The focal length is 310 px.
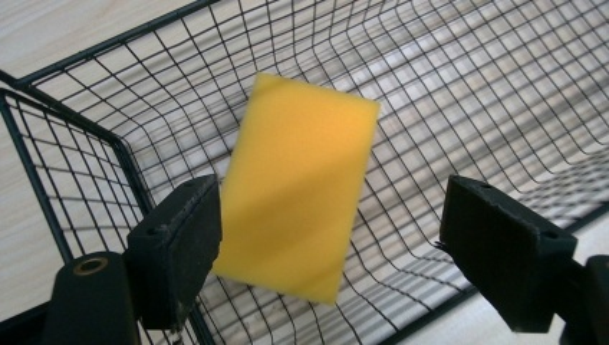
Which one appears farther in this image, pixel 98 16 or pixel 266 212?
pixel 98 16

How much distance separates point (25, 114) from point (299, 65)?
17.5 centimetres

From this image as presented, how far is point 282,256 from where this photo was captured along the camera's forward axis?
152mm

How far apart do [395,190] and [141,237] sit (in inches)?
6.16

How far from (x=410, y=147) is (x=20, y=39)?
10.32 inches

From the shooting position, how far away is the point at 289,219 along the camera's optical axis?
15.5cm

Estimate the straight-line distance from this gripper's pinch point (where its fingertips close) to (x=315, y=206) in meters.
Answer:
0.044

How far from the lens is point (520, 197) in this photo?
193mm

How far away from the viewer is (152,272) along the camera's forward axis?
0.064 meters

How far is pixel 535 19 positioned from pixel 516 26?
1.5cm

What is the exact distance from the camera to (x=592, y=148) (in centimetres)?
20.0

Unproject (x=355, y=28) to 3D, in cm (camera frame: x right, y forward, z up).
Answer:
(3.4, 20.9, 9.8)

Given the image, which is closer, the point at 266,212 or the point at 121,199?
the point at 266,212

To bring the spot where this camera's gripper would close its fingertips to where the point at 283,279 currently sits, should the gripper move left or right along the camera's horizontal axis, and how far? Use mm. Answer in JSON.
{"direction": "left", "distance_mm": 20}

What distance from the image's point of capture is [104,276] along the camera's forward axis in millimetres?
58

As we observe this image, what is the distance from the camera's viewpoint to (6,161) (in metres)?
0.189

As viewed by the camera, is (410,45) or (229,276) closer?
(229,276)

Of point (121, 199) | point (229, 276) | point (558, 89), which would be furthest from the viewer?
point (558, 89)

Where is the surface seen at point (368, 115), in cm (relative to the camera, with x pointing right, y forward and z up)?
(3.4, 16.6, 3.0)

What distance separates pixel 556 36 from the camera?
0.213 meters

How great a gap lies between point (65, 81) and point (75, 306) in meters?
0.205

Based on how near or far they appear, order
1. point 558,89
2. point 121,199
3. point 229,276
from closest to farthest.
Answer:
point 229,276
point 121,199
point 558,89

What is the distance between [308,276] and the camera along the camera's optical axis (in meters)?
0.150

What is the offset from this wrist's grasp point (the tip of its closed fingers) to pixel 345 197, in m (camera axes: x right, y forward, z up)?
(0.011, 0.044, -0.005)

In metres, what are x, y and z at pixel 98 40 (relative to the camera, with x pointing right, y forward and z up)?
(-0.136, 0.204, 0.087)

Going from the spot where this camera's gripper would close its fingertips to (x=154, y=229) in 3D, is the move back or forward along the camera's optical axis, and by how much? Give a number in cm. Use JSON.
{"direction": "back", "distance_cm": 4.8}

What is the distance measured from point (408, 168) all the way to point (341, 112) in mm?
61
